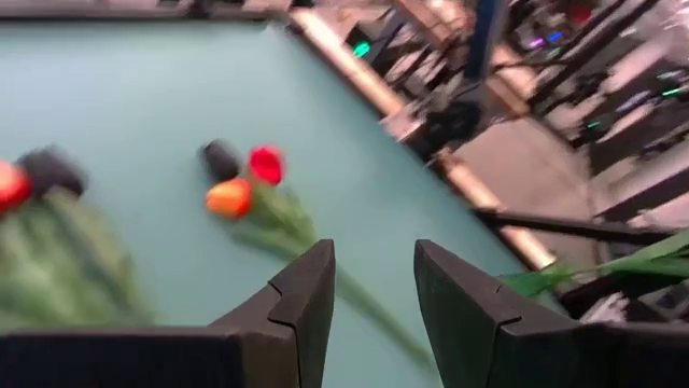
camera range gap the spot at pixel (508,182) over the spot at pixel (275,37): 2.439 metres
camera depth of the spot at pixel (540,156): 4.005 metres
camera-to-spot at pixel (167,45) distance: 0.452 metres
the spot at pixel (142,51) distance to camera: 0.422 metres
